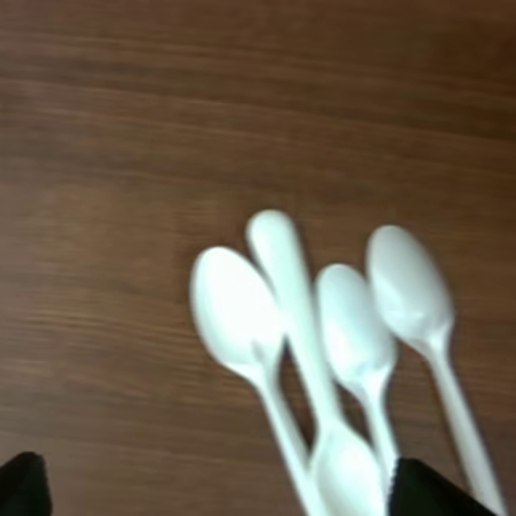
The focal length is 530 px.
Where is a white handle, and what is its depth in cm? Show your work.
Pixel: (274, 244)
Edge pixels: (264, 212), (334, 423)
Span in pixels = √((334 − 264)² + (423 − 212)²) = 222 px
Real span ≈ 10.4 cm
Depth = focal length × real span / span in pixels = 530 × 10.4 / 222 = 24.8 cm
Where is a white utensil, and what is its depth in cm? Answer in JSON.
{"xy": [410, 291], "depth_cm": 25.3}
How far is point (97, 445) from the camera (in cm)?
25.1
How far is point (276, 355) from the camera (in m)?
0.246
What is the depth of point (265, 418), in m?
0.251
